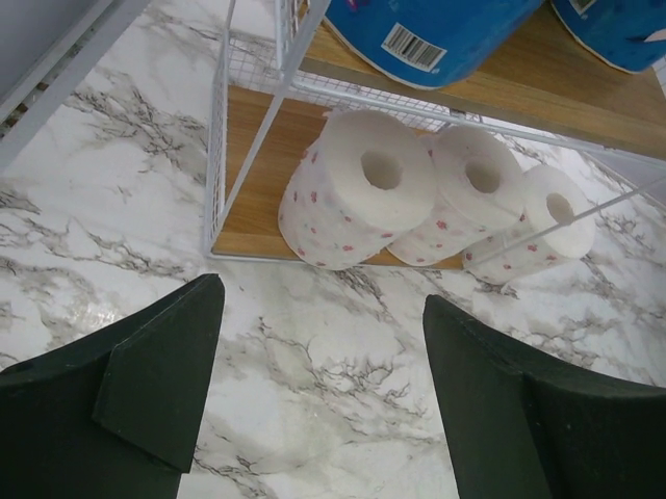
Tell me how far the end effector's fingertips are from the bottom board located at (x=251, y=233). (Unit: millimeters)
Approximately 254mm.
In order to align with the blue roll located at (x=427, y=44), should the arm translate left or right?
Confirmed: right.
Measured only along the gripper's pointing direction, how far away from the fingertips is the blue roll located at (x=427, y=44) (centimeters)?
9.6cm ahead.
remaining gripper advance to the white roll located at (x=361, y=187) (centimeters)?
16.2cm more.
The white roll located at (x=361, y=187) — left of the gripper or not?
Nope.
